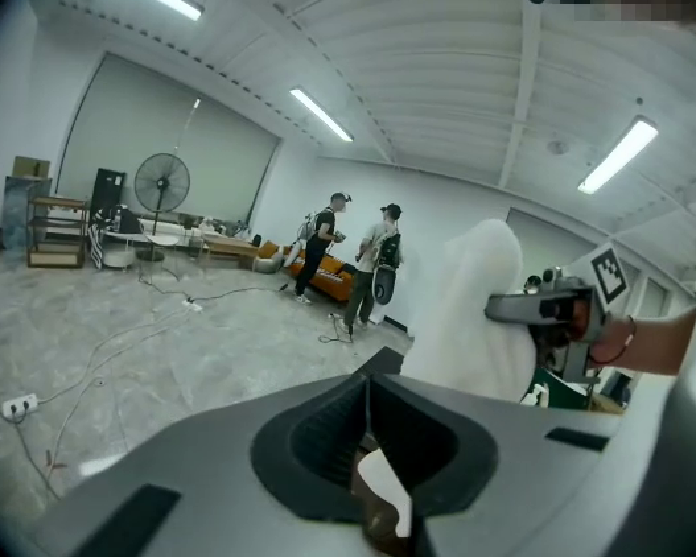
Has the point at x=458, y=124 got more than 0.86 meters of space between it and the camera?
Yes
Has the point at x=281, y=190 got more than 8 meters of space between it and the camera?
No
Has the point at x=341, y=149 got more than 2 meters of space between it and the camera?
Yes
Has the point at x=213, y=157 got more than 2 meters of space between it and the camera?
Yes
